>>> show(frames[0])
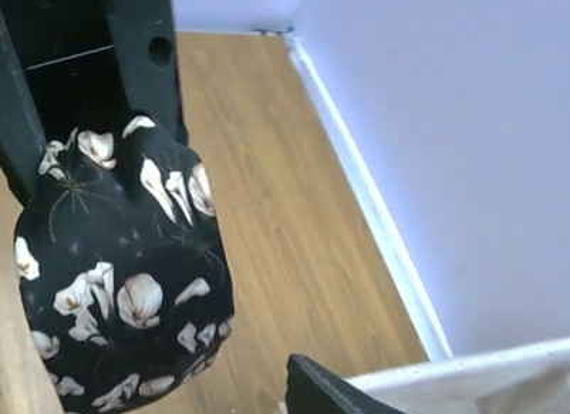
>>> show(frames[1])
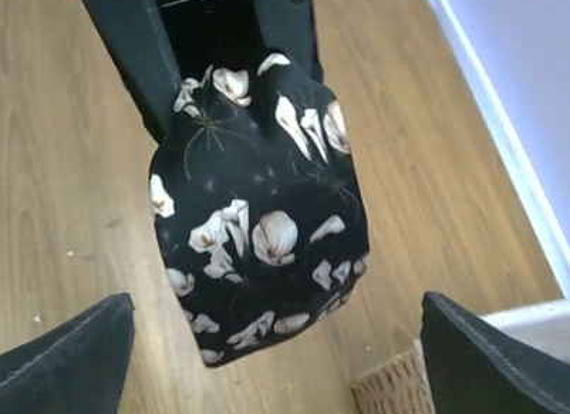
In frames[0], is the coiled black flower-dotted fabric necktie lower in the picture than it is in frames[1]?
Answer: yes
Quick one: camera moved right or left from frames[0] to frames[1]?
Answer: left
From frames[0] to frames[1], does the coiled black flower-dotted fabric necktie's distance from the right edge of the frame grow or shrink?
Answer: shrink
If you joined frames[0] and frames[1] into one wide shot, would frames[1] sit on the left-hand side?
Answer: yes
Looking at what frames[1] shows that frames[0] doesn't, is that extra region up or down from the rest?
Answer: down
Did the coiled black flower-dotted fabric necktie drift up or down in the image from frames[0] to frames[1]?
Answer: up
